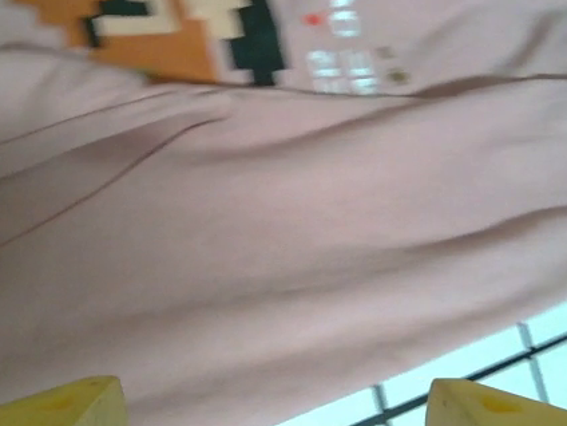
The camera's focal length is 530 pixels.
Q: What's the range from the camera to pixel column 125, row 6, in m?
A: 0.190 m
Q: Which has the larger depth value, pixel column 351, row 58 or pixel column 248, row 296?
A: pixel column 351, row 58
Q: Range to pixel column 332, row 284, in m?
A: 0.207 m
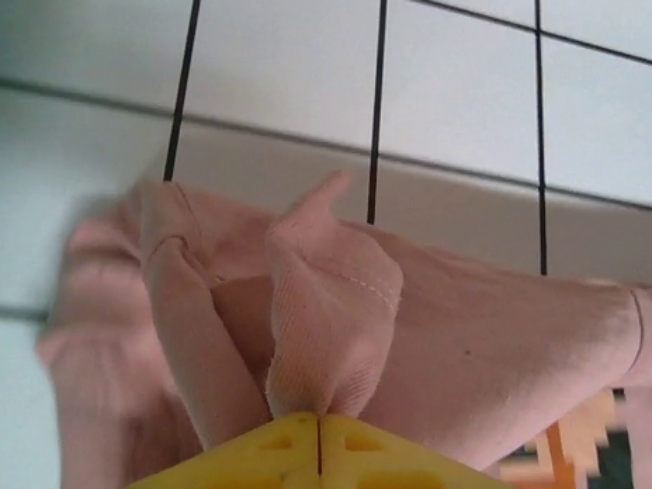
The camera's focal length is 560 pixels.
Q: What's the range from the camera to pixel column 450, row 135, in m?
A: 0.302 m
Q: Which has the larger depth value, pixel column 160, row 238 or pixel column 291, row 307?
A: pixel column 160, row 238
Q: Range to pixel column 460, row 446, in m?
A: 0.222 m
